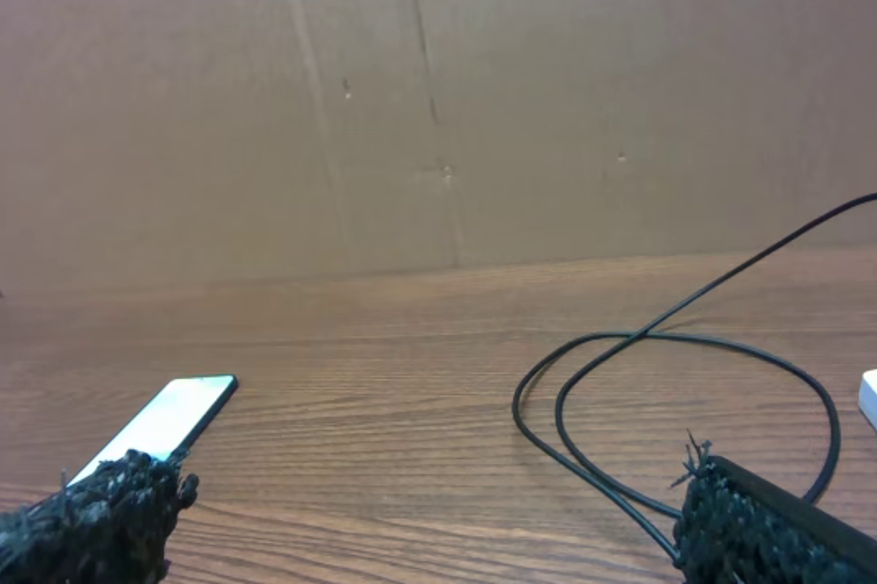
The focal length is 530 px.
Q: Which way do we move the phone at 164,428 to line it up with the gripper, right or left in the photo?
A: right
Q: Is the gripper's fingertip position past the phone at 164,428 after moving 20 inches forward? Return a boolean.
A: true
